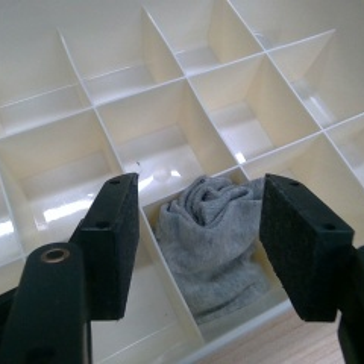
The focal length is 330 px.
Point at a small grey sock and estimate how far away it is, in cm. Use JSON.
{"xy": [212, 245], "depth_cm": 14.4}
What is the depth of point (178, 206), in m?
0.160
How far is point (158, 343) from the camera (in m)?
0.181
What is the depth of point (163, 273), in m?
0.172
